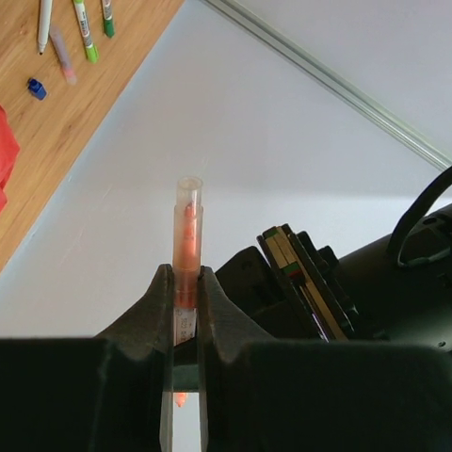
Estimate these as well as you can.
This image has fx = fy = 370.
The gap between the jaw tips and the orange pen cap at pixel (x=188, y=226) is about 4 cm.
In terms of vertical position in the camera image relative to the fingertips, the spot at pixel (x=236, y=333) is further down.
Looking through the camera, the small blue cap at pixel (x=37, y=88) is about 41 cm away.
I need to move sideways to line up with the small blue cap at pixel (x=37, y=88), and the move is 17 cm left.
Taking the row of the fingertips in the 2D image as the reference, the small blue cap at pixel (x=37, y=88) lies above it.
